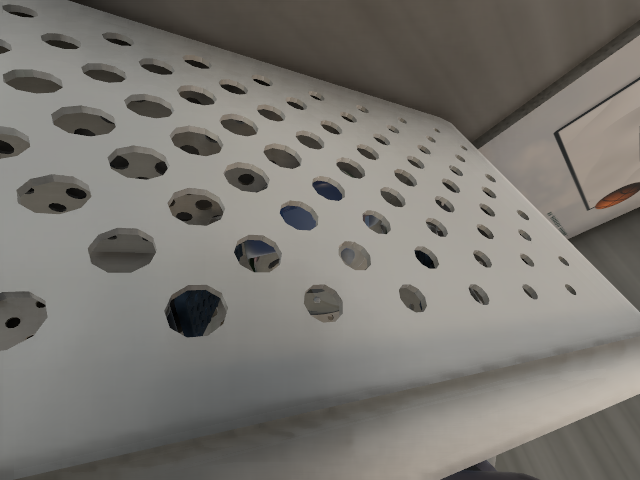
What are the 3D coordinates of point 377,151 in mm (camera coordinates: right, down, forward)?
(16, -25, 83)

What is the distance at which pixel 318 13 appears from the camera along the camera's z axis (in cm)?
9.0

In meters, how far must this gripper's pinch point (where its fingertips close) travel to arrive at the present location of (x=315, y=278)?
0.09

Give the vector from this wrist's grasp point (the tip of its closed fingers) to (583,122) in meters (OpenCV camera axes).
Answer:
(0.132, -0.064, 0.008)

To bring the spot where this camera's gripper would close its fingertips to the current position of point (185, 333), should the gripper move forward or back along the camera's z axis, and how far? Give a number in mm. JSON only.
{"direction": "back", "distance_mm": 41}

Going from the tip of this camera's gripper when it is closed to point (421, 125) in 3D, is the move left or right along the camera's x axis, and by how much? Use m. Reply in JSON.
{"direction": "right", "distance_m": 0.038}

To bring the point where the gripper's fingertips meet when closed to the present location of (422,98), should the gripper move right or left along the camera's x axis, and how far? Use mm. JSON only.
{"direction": "right", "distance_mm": 42}

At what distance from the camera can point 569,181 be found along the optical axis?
0.19 meters

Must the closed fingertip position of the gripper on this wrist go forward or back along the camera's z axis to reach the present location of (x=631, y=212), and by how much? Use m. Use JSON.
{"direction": "forward", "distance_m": 0.122}

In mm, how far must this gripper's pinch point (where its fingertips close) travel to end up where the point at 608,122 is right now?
163

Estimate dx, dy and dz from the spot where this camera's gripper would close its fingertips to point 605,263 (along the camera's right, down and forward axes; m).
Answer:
(0.257, 0.016, 0.126)

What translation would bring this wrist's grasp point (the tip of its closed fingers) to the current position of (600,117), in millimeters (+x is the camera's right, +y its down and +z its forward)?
(140, -66, 8)

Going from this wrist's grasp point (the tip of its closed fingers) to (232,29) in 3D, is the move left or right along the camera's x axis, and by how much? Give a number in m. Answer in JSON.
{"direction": "left", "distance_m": 0.027}

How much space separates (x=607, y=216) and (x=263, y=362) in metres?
0.34

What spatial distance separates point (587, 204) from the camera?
0.751 ft

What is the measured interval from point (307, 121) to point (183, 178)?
4.1 centimetres

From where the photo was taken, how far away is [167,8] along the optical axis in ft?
0.27

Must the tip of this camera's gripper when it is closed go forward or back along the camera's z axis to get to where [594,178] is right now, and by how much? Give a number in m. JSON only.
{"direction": "forward", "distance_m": 0.057}

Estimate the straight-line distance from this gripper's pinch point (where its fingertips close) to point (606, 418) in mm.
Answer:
294

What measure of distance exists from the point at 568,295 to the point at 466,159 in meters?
0.06
